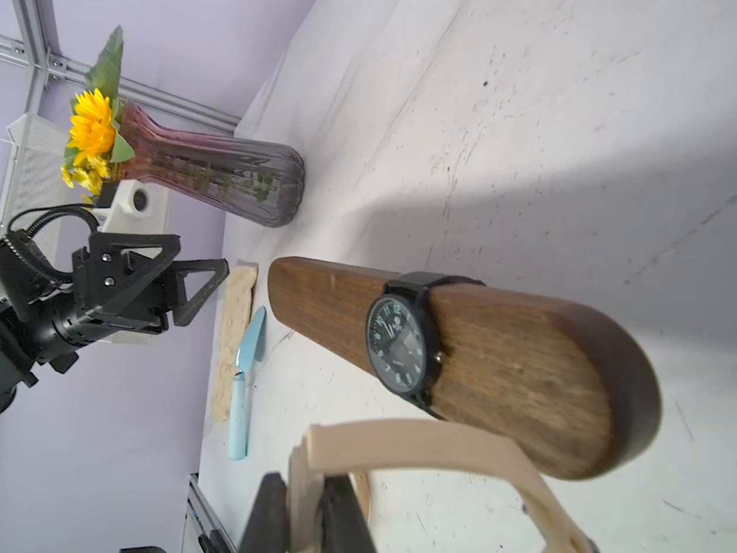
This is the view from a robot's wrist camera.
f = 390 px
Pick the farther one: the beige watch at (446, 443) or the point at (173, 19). point at (173, 19)
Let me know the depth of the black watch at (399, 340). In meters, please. 0.168
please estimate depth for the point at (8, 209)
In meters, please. 0.571
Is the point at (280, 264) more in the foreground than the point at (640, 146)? Nope.
